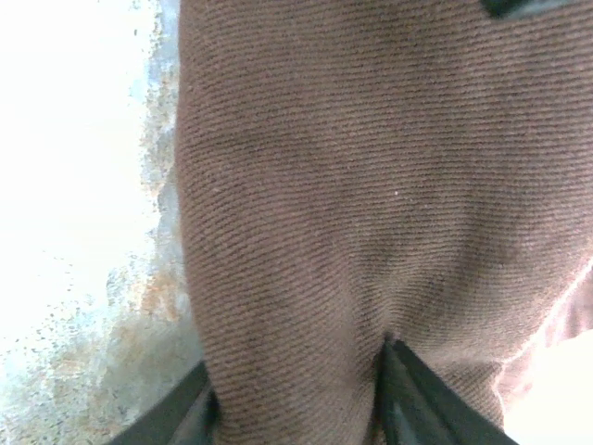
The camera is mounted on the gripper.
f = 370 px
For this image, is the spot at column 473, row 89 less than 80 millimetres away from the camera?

yes

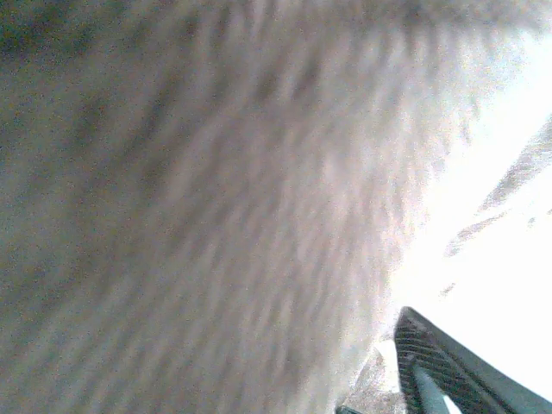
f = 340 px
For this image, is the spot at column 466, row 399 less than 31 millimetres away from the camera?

no

